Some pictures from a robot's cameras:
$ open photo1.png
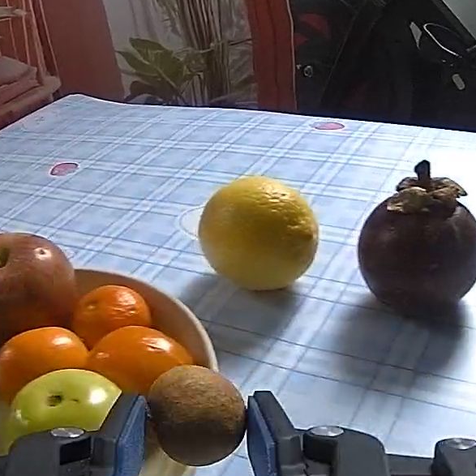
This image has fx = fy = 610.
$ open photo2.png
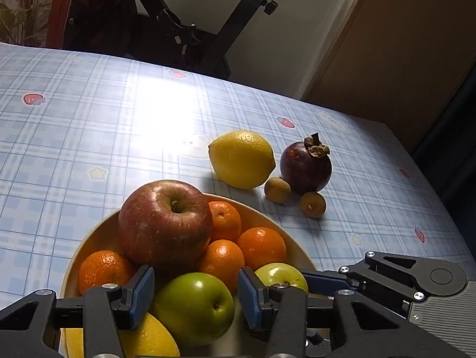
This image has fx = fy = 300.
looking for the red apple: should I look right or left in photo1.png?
left
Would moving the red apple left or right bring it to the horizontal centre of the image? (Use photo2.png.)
right
